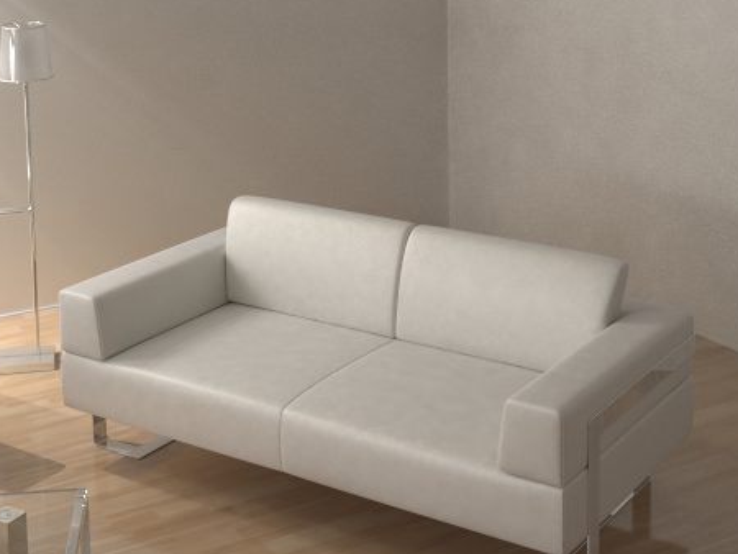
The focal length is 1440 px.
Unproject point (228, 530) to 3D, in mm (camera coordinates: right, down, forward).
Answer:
(-409, 719, 4388)

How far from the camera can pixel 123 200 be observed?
6257 millimetres

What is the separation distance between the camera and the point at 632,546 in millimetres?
4276

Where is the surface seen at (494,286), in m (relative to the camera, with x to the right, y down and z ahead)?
(0.38, 0.02, 4.48)

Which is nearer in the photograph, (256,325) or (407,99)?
(256,325)

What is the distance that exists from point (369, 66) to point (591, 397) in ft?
10.6

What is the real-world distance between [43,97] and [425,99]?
6.32ft

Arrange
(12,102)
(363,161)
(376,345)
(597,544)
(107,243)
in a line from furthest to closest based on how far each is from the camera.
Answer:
(363,161) → (107,243) → (12,102) → (376,345) → (597,544)

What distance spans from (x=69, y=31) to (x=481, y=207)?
2177 mm

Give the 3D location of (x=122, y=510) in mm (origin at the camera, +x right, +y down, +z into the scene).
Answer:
(-741, 684, 4506)

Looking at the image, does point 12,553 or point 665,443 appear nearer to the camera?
point 12,553

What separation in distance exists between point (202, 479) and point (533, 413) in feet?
4.45

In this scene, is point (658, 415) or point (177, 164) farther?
point (177, 164)

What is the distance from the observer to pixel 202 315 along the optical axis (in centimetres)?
496

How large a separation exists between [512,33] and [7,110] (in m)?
2.27

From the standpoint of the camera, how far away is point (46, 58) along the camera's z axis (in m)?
5.23

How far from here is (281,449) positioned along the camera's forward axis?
427 centimetres

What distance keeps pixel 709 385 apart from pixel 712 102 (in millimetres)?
1053

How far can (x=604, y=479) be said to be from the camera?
3.98 meters

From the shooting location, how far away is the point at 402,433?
4060mm

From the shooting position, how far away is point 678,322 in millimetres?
4323

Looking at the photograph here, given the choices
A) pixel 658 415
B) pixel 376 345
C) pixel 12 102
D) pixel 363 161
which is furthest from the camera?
pixel 363 161

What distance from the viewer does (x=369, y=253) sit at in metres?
4.72
